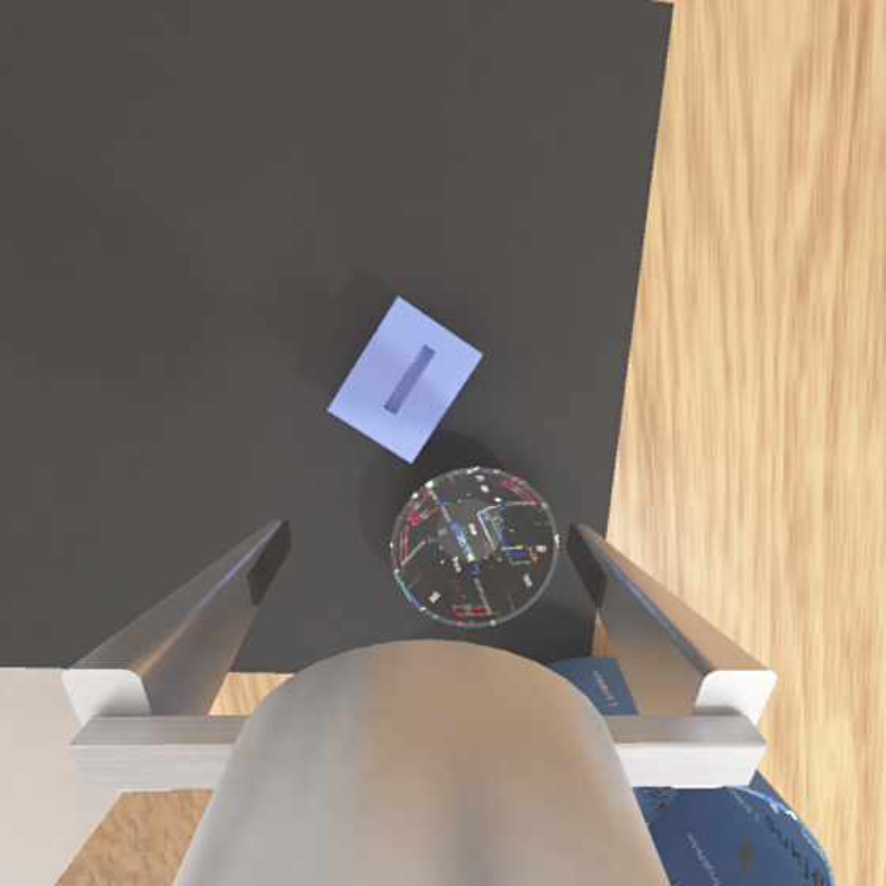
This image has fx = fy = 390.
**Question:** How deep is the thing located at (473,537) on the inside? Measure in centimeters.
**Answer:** around 2.8 centimeters

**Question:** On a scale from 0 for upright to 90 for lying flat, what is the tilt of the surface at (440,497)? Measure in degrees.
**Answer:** around 41 degrees

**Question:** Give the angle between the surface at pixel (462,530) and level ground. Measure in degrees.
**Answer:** around 0 degrees

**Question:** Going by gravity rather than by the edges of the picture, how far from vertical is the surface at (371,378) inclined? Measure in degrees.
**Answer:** around 90 degrees

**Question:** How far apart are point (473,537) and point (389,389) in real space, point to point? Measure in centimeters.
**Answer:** around 10.5 centimeters

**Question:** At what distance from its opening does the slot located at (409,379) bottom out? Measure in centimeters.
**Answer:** around 0.6 centimeters

